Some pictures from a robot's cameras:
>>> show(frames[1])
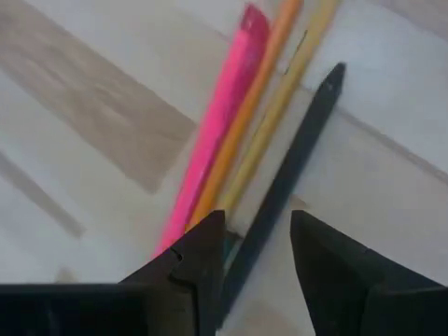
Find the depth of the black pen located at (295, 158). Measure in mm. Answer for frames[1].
140 mm
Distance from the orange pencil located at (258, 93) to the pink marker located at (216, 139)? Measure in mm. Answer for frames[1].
30 mm
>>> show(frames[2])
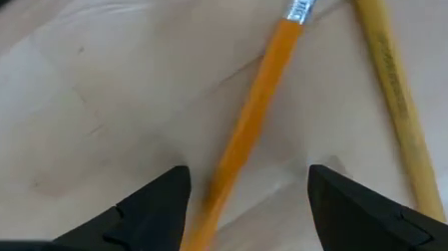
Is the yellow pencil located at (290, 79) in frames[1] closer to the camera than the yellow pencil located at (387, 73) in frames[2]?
no
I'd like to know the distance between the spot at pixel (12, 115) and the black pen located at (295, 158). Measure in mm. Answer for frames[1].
182 mm
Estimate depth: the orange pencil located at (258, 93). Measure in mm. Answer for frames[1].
144 mm
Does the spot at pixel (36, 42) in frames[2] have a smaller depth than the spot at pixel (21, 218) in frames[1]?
yes
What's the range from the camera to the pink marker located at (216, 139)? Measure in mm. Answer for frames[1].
147 mm
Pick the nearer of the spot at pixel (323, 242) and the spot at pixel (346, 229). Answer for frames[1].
the spot at pixel (323, 242)
